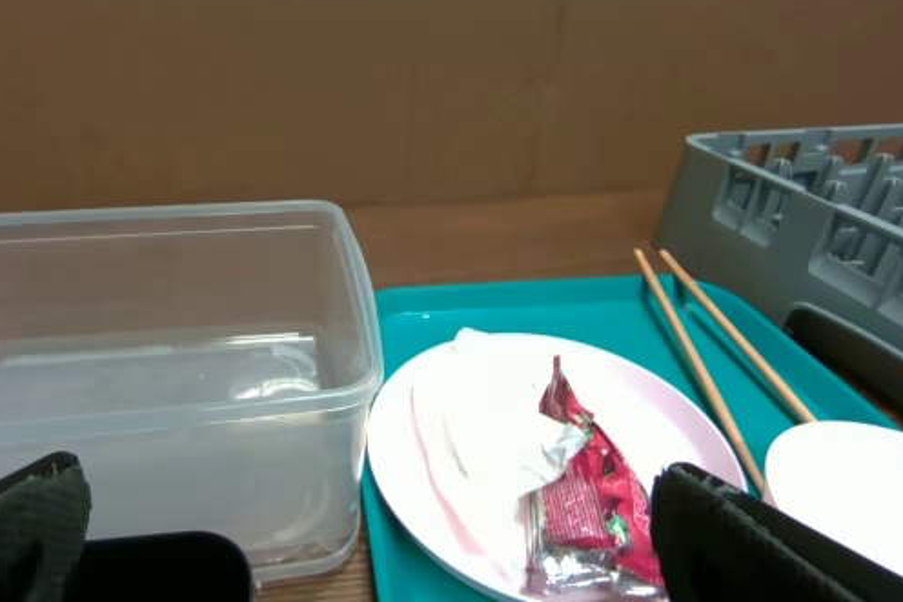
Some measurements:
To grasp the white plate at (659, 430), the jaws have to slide right.
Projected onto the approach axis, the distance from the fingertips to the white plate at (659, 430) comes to 19 centimeters.
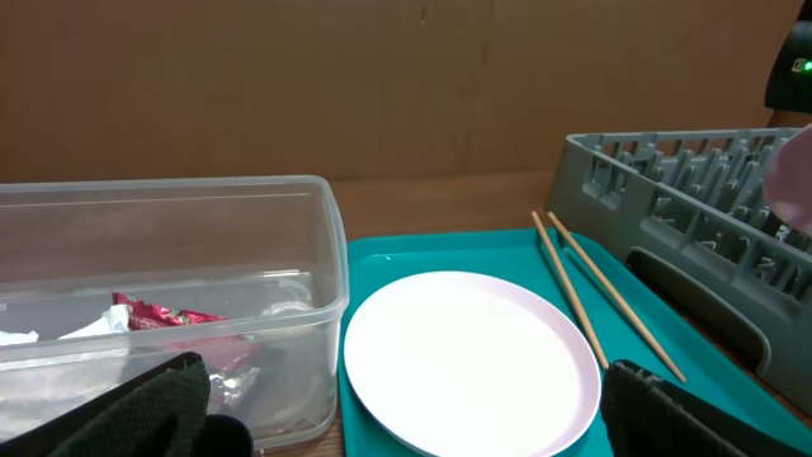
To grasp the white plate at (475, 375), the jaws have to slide right.
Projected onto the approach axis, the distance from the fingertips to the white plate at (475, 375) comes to 16 centimeters.
